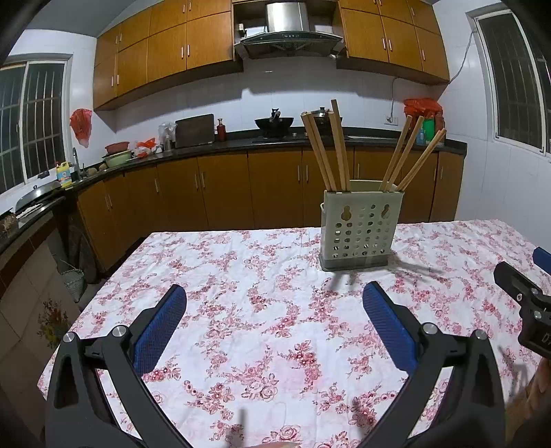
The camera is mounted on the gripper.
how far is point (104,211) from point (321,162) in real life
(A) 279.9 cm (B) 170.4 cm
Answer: B
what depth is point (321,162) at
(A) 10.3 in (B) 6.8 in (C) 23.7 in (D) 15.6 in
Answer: A
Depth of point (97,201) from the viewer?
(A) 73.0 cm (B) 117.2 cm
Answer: B
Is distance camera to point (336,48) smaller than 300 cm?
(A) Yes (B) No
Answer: A
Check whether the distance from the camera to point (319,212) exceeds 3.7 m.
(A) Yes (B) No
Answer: B
